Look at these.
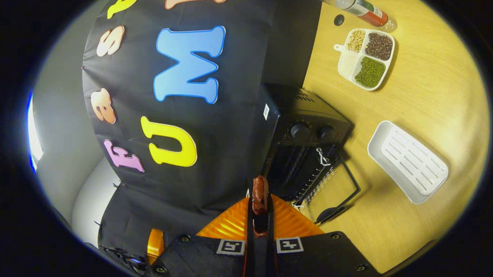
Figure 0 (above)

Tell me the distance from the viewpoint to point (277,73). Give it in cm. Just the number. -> 50.9
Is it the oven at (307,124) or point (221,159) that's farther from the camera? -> point (221,159)
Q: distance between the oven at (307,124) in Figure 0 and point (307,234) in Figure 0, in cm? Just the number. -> 24.1
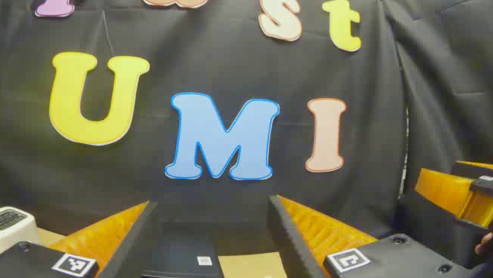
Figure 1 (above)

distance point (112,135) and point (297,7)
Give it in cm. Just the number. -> 86.9
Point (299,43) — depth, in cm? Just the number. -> 82.5
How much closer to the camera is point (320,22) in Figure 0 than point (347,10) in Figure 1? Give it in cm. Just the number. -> 54.2
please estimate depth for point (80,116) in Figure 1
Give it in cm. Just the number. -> 61.3
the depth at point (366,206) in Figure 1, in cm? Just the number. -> 96.3
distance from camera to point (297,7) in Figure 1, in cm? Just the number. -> 80.9
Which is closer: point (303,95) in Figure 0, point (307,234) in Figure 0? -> point (307,234) in Figure 0
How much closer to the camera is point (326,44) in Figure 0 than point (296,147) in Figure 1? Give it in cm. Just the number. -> 51.6
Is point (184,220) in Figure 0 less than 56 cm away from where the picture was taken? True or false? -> false
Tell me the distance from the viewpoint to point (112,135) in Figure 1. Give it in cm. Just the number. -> 65.3
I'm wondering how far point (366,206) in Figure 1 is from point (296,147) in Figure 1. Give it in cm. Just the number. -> 50.1
